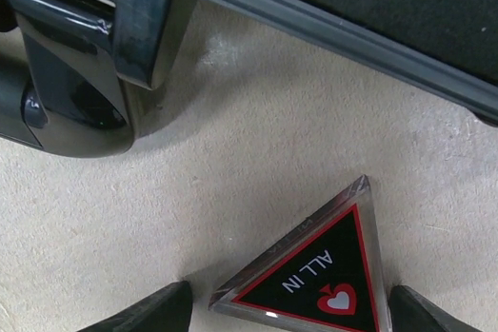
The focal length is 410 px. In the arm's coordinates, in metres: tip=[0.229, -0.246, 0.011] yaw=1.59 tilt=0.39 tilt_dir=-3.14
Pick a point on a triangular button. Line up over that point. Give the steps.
Triangular button: pixel (307, 290)
Going straight down, the gripper lands at: (290, 291)
Error right in the picture ≈ 0.006 m
Error up in the picture ≈ 0.003 m
Picture right, in the arm's axes = (cos(yaw), sin(yaw)) = (cos(1.59), sin(1.59)) = (-0.019, 1.000)
Picture up, in the arm's axes = (-sin(yaw), cos(yaw)) = (-1.000, -0.019)
Move = error right * picture right + error up * picture up = 0.006 * (-0.019, 1.000) + 0.003 * (-1.000, -0.019) = (-0.003, 0.006) m
Target = tip + move = (0.229, -0.246) + (-0.003, 0.006) = (0.226, -0.240) m
Distance to move = sqrt((-0.003)^2 + 0.006^2) = 0.007 m
Lined up already (within 0.02 m)? 0.007 < 0.02, so yes
